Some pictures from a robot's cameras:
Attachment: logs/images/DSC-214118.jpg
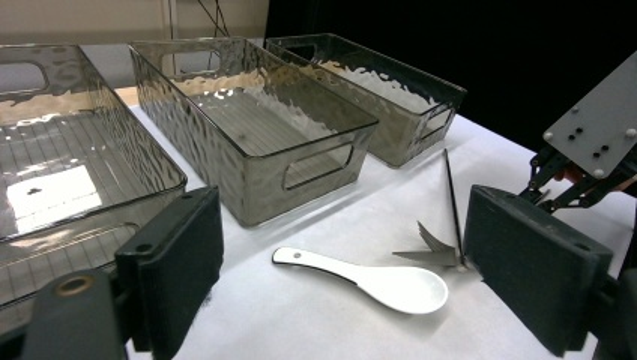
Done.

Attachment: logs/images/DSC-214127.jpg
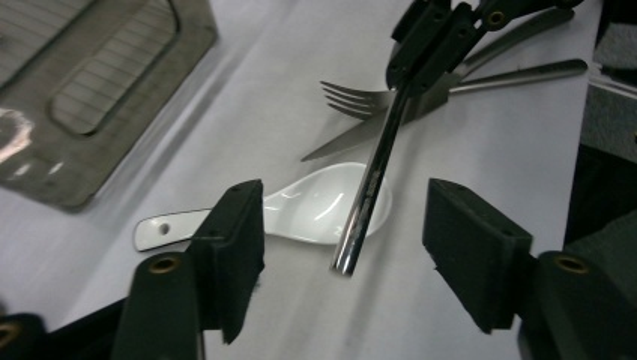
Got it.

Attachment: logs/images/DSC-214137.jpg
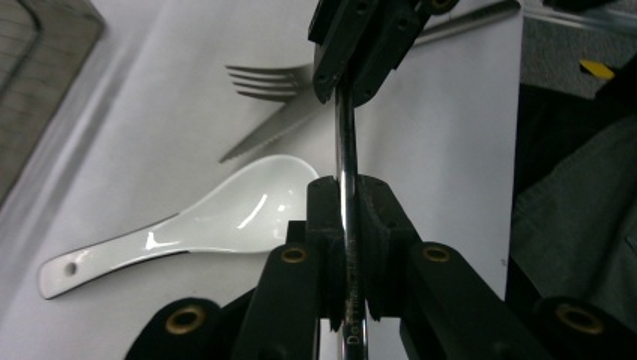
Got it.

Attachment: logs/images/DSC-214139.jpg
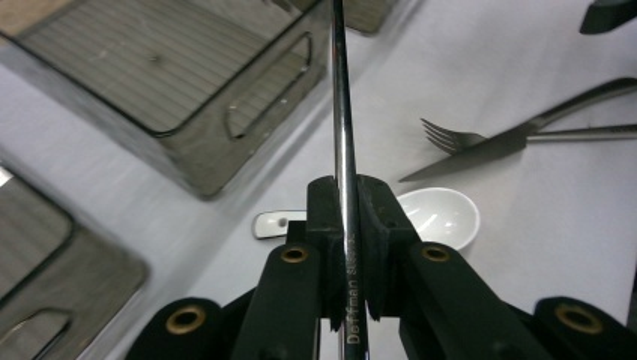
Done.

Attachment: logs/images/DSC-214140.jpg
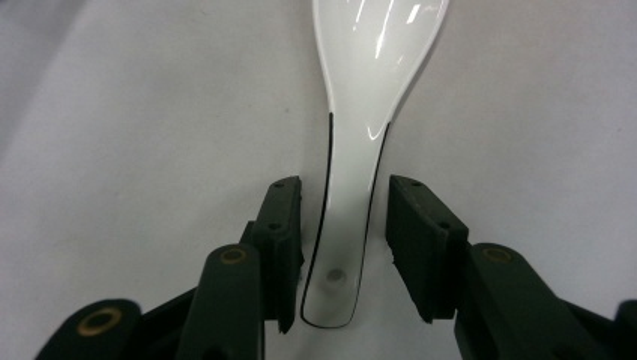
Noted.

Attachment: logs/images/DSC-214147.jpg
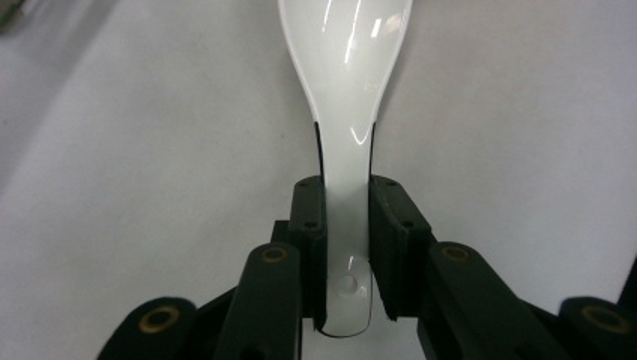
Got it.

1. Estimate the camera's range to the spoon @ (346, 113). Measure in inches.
3.6 in
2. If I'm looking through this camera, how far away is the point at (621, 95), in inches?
5.2 in
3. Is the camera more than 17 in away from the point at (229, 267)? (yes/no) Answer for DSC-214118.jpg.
No
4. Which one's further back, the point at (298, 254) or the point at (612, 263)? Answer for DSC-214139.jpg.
The point at (612, 263)
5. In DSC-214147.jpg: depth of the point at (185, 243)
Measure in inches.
4.5 in
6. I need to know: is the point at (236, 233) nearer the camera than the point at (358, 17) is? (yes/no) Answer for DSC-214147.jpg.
No
